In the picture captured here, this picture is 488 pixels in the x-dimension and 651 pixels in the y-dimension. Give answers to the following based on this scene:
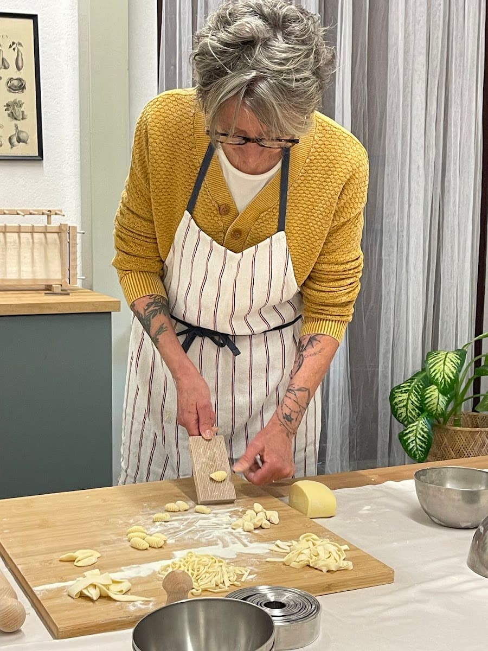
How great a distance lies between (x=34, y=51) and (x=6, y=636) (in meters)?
2.29

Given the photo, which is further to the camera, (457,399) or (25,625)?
(457,399)

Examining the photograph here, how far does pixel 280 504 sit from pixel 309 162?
2.11 feet

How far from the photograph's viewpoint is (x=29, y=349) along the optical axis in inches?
90.4

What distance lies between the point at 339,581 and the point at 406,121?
7.71 feet

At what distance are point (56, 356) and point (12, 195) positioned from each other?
77 cm

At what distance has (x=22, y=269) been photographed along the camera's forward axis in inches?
99.0

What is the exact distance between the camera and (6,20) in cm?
273

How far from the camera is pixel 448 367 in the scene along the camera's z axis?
284 cm

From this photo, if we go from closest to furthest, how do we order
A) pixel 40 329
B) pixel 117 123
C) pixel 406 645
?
pixel 406 645
pixel 40 329
pixel 117 123

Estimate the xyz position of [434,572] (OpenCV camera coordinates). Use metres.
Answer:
(0.26, 0.33, 1.10)

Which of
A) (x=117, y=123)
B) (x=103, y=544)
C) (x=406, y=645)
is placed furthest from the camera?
(x=117, y=123)

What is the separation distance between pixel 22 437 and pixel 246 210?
112 centimetres

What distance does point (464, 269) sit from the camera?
3.29 m

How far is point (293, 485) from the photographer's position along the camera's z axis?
52.8 inches

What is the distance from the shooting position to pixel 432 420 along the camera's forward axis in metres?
2.94

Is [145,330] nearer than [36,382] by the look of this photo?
Yes

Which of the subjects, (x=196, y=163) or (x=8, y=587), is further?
(x=196, y=163)

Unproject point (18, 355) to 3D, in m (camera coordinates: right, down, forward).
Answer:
(-0.63, 0.08, 2.28)

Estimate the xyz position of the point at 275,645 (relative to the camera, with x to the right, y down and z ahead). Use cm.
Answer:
(3, 34, 87)

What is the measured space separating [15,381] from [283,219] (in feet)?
3.55

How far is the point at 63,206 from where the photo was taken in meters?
2.89

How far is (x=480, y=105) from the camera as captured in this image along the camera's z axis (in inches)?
126
